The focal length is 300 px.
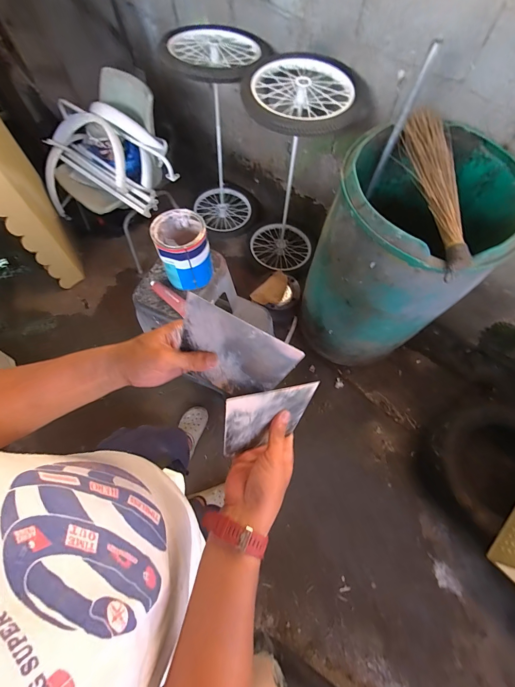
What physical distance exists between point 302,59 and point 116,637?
5.216 ft

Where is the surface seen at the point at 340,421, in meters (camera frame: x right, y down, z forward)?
(0.409, 0.383, 1.470)

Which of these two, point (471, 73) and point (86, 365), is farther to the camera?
point (471, 73)

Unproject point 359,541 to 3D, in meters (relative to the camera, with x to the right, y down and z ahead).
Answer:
(0.436, 0.843, 1.277)

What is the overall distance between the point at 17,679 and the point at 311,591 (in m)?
1.365

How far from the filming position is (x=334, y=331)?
129.2 cm

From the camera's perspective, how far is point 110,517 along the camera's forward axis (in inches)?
12.59

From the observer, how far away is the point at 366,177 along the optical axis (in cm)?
110.1

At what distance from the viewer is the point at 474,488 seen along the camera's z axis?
123.1 centimetres

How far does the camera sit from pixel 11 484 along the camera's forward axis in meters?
0.254

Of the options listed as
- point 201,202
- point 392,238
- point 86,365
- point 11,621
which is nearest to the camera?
point 11,621

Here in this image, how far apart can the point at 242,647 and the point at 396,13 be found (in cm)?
153.4

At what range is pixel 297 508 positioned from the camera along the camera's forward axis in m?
1.352

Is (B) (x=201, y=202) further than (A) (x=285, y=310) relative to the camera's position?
Yes

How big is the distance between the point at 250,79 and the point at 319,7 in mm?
321

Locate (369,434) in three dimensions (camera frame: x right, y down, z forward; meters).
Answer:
(0.536, 0.433, 1.430)

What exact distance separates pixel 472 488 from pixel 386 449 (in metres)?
0.343

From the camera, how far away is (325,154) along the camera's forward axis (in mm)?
1457

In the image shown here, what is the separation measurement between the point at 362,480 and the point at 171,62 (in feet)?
6.310

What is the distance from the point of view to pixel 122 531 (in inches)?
12.65

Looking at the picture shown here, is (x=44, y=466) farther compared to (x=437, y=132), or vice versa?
(x=437, y=132)

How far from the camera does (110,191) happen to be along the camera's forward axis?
4.847ft

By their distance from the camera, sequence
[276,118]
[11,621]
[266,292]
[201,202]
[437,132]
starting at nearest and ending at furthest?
[11,621] → [437,132] → [276,118] → [266,292] → [201,202]
